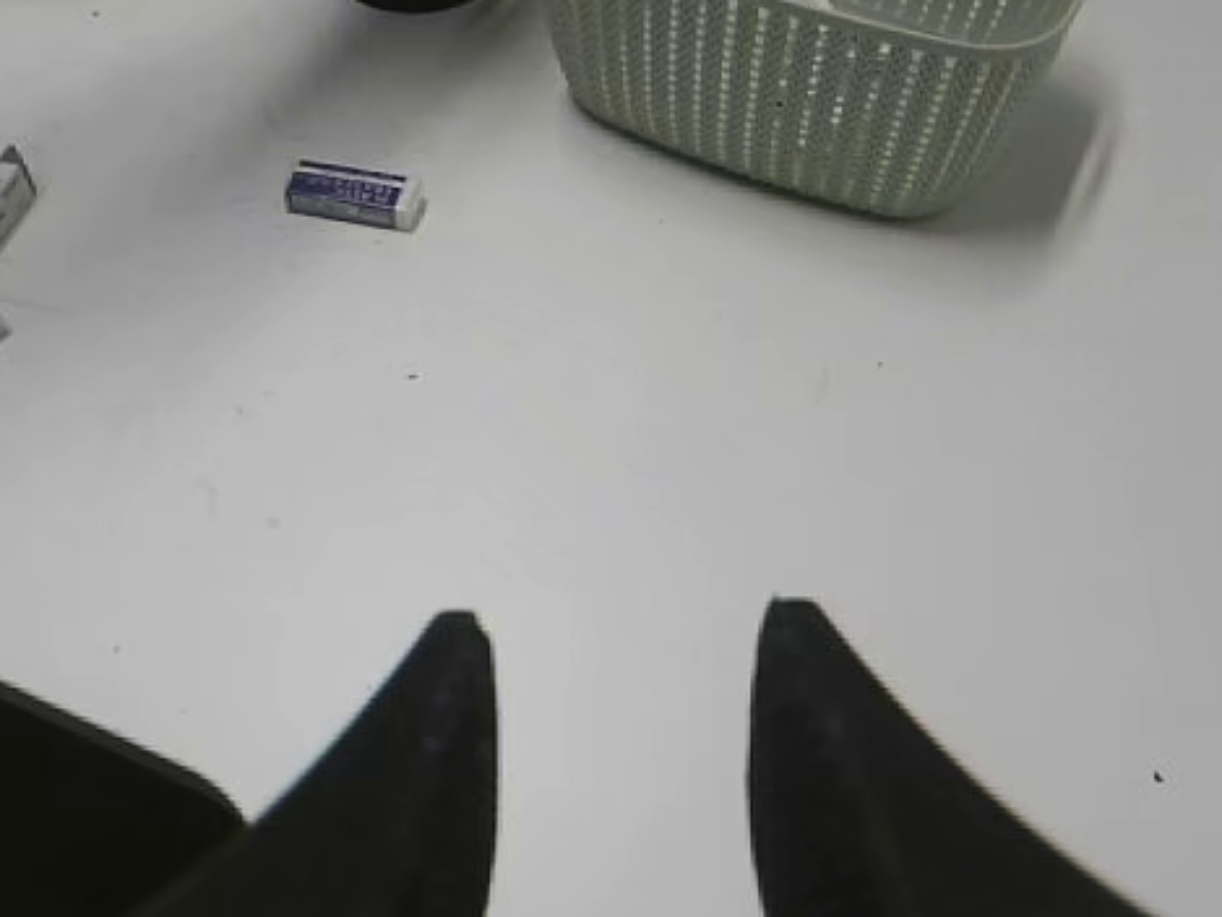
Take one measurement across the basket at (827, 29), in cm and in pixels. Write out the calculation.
Actual size ≈ 19.1 cm
Edges: (553, 40), (1061, 40)
Apparent size = 1061 − 553 = 508 px
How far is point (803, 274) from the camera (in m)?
0.480
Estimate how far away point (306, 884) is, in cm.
7.4
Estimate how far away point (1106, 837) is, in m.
0.348
